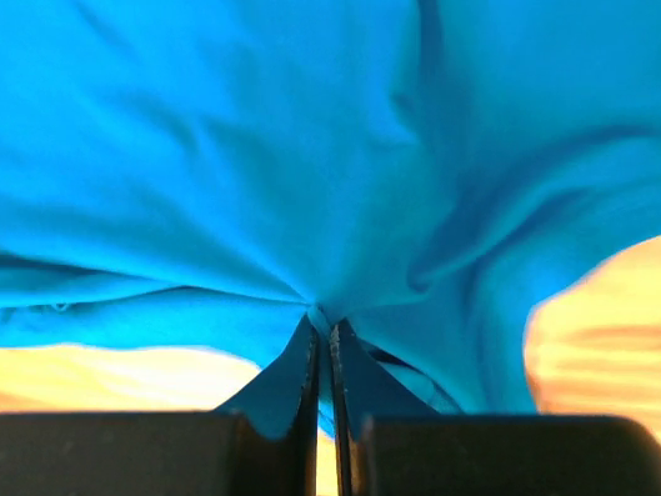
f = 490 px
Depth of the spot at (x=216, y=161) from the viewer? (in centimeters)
19.4 centimeters
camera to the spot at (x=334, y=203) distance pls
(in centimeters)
19.0 centimeters
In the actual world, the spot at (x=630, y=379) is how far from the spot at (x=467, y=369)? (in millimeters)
75 millimeters
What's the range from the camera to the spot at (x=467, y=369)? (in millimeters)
209 millimeters
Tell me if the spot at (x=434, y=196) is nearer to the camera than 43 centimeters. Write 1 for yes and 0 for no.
1
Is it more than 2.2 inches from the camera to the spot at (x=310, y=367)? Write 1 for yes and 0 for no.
1
